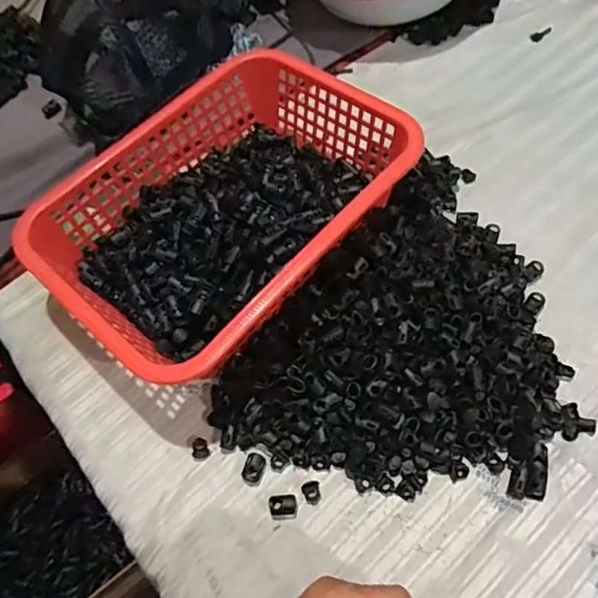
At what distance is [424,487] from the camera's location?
38.7 cm

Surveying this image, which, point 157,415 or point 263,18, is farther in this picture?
point 263,18

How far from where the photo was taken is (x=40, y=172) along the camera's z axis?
1.895ft

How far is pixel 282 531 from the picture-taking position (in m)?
0.381

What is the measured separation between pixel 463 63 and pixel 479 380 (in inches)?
15.72

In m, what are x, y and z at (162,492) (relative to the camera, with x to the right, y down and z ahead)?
(-0.100, 0.143, 0.402)

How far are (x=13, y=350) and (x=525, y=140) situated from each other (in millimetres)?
521

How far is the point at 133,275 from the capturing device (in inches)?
18.45

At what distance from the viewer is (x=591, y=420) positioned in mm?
391

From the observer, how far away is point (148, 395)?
447 millimetres

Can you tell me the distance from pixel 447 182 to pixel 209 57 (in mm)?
312

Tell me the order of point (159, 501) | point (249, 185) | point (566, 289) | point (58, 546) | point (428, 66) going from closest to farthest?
1. point (159, 501)
2. point (566, 289)
3. point (249, 185)
4. point (428, 66)
5. point (58, 546)

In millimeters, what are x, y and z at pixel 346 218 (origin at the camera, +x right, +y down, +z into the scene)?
(36, -60, 410)

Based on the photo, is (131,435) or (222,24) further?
(222,24)

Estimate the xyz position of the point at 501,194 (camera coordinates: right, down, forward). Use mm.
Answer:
(192, -98, 511)

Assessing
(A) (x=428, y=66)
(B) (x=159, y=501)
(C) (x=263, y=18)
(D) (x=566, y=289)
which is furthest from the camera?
(C) (x=263, y=18)

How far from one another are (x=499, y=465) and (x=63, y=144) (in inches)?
20.87

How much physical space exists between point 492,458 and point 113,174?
38.9cm

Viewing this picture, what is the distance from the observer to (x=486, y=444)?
1.284 ft

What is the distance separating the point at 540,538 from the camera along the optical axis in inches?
14.08

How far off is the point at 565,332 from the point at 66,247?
426mm

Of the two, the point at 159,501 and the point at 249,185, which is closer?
the point at 159,501

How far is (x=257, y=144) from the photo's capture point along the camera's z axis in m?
0.553
